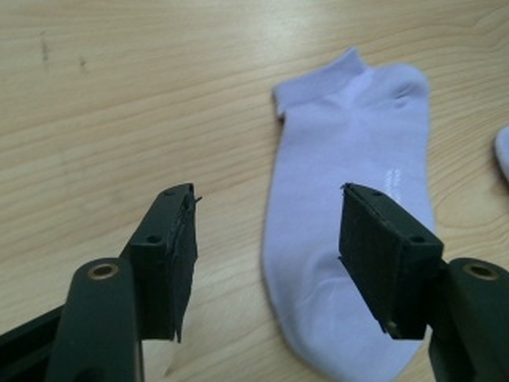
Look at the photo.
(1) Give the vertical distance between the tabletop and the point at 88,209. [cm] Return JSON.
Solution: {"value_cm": 0.0}
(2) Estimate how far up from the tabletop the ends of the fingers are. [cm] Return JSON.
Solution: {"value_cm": 5.0}
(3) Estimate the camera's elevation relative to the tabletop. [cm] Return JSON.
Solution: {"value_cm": 15.0}
